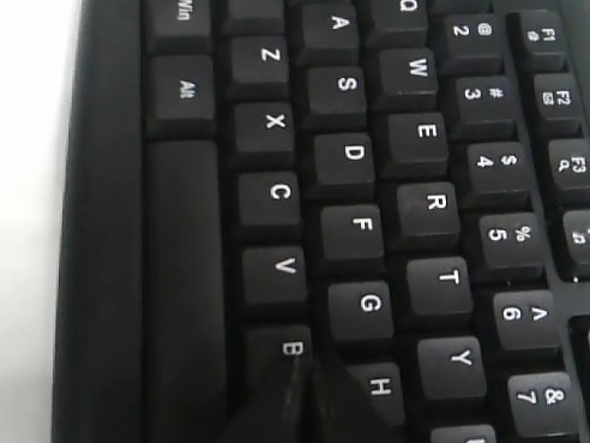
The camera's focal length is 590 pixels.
Planning a pinch grasp on the key at column 181, row 81: how wide is it? Roughly is fine. 16mm
Determine the distance from the key at column 181, row 81 to the keyboard at column 391, row 186. Roughly is fine. 59mm
